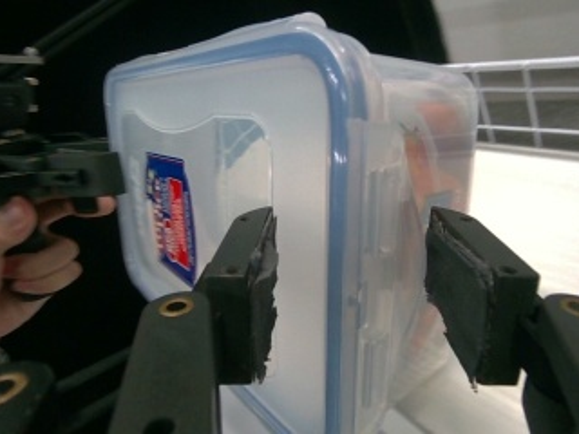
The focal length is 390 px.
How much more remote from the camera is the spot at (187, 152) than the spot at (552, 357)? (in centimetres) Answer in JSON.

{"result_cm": 12.7}

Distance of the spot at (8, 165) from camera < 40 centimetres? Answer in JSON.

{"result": true}

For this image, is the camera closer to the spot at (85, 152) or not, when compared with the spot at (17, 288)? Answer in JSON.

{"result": true}

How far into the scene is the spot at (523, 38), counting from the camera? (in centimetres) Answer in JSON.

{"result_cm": 147.5}

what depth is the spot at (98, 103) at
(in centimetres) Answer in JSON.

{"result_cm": 104.4}

